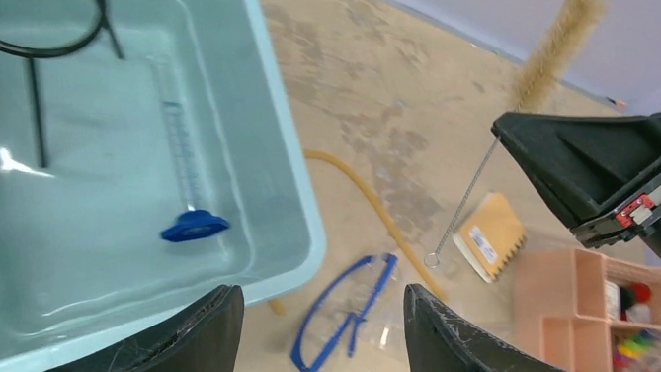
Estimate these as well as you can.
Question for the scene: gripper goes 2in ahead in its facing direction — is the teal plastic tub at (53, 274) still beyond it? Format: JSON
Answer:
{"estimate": true}
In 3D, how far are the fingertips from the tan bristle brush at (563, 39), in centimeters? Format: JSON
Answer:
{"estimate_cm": 21.9}
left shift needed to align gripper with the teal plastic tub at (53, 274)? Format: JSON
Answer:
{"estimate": true}
